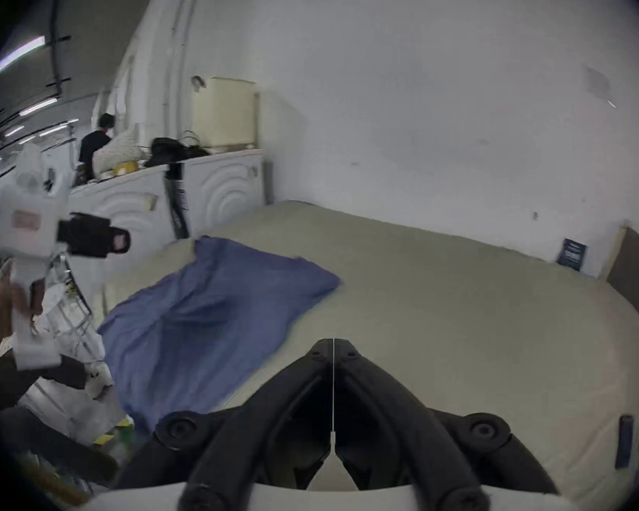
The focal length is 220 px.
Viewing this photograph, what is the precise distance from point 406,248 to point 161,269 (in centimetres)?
89.7

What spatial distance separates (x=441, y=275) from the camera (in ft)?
1.980

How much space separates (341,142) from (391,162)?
302 millimetres

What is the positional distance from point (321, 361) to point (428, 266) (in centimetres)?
66.9

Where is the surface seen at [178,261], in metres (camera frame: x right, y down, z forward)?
(-0.514, 0.026, 0.692)

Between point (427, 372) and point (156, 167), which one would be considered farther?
point (156, 167)

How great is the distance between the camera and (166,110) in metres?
1.242

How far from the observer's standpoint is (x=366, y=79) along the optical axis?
0.851 meters

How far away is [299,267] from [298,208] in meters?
0.639

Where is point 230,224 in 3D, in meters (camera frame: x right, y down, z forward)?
(-0.436, -0.148, 1.001)

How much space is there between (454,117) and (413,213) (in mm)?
526

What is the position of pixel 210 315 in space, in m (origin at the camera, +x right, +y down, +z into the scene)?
(-0.259, 0.143, 0.468)

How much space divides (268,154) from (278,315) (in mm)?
1273

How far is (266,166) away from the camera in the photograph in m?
1.445

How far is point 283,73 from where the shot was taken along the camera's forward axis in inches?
41.98

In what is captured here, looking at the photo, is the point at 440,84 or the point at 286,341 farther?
the point at 440,84

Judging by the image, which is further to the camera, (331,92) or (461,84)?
(331,92)

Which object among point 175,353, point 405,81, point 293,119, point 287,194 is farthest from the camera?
point 287,194

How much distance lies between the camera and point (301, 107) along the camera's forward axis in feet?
3.662

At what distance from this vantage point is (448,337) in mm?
390

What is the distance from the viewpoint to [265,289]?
557mm

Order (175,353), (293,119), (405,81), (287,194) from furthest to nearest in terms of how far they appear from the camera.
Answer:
(287,194), (293,119), (405,81), (175,353)

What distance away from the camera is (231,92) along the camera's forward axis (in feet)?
3.375
